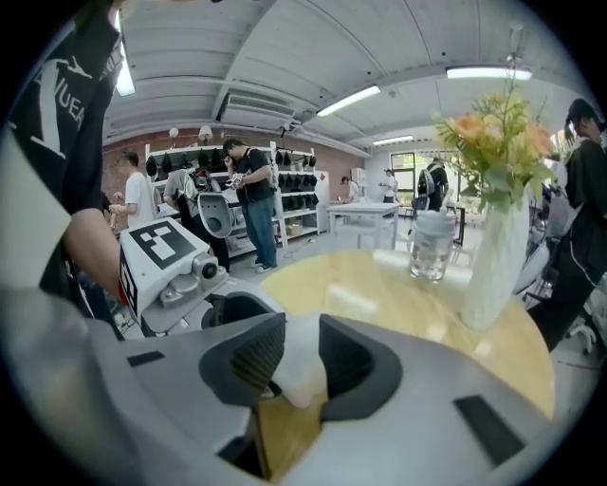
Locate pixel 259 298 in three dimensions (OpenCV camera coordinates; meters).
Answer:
(-0.057, 0.066, 0.163)

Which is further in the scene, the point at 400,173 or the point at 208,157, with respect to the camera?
the point at 400,173

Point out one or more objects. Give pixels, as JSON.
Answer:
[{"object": "white lid", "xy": [298, 375]}]

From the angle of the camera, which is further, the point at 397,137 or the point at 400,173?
the point at 400,173

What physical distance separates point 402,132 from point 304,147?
3.04 m

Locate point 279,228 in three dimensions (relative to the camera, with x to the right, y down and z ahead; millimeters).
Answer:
(-545, -317, 2817)

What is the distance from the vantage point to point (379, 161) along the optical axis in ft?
15.57

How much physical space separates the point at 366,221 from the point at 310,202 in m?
1.88

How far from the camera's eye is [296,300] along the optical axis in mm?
275

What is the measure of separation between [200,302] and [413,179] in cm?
651.5

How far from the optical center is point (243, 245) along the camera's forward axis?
2.33 m

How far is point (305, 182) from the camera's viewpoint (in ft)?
9.73

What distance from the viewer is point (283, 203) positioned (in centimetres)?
282.5

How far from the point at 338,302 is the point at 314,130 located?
4.53 metres

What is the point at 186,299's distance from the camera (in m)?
0.11

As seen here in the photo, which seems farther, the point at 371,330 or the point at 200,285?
the point at 200,285

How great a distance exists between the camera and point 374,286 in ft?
0.95

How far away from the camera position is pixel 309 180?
9.871 ft
